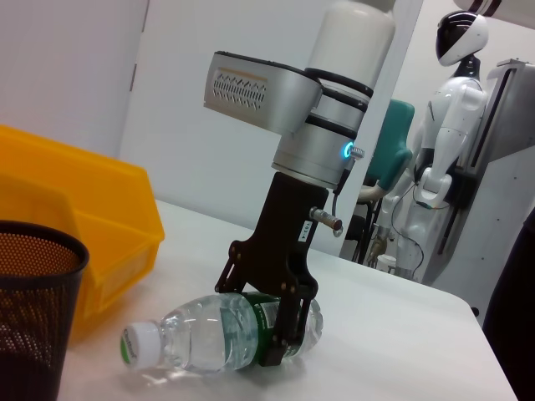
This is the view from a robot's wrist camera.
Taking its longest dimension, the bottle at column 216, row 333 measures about 11.7 cm.
